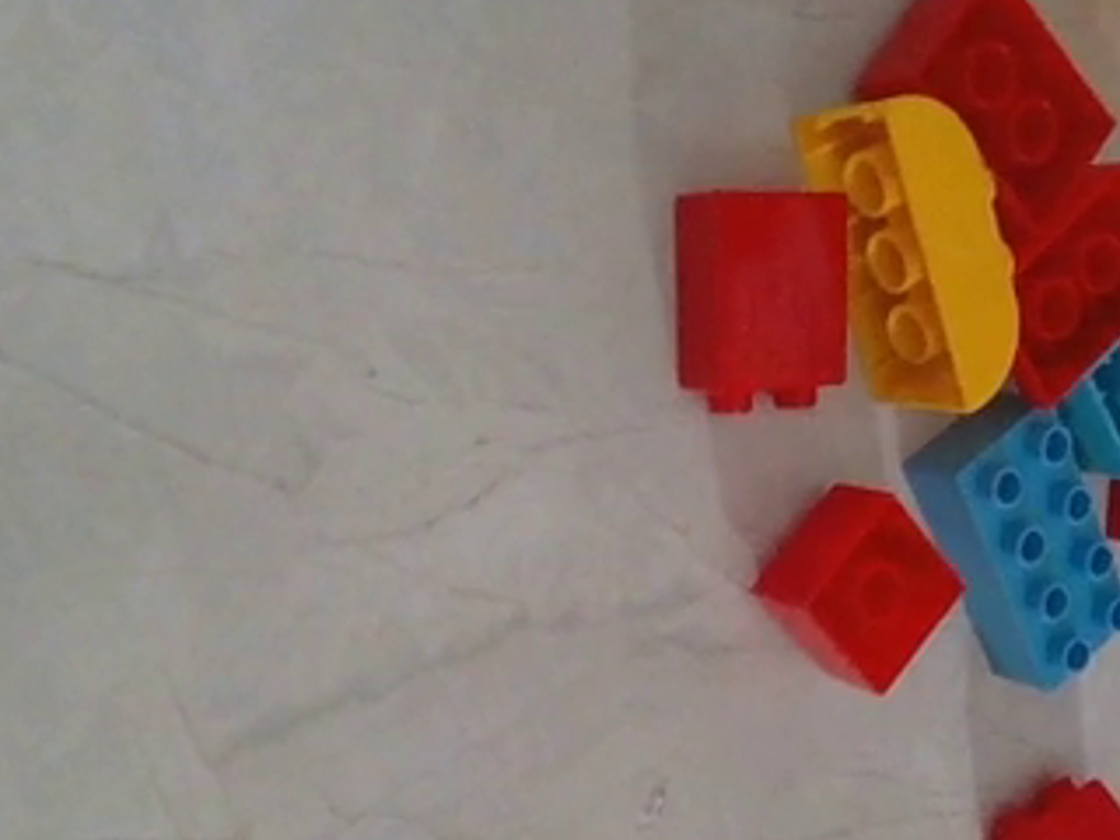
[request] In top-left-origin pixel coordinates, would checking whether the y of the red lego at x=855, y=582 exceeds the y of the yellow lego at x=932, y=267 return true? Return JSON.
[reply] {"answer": "yes"}
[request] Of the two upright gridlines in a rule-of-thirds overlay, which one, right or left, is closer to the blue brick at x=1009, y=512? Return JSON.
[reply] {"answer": "right"}
